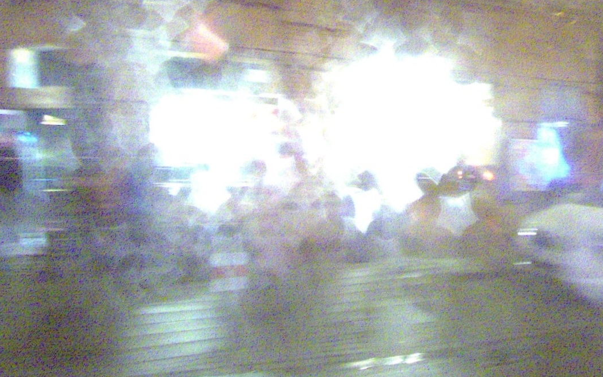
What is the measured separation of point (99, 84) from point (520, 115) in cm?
823

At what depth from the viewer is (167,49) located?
8.72m

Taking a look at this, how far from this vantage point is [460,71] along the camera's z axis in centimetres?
1091

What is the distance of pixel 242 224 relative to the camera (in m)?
8.98

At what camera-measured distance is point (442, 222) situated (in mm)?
10795

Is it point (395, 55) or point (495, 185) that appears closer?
point (395, 55)

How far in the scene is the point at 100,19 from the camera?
8205 millimetres

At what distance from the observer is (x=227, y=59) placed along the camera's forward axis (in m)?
8.97

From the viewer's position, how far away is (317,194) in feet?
31.5

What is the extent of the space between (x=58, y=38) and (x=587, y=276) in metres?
8.14

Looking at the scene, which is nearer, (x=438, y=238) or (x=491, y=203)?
(x=438, y=238)

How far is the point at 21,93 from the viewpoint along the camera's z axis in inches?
365

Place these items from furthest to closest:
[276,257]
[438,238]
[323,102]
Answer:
[438,238] > [323,102] > [276,257]

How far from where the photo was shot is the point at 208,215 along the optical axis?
8868 millimetres

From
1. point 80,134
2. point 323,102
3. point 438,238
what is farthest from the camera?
point 438,238

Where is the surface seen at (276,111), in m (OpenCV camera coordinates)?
(-0.41, -1.23, 9.30)

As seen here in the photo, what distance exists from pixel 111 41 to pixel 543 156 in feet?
28.0

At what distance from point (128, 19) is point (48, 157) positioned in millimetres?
5875

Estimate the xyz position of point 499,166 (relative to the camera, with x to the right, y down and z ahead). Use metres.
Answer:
(4.07, -0.44, 11.41)

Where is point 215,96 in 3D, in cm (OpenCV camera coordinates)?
(-135, -139, 887)

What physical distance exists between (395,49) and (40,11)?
20.7 ft

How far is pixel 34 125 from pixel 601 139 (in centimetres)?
1164
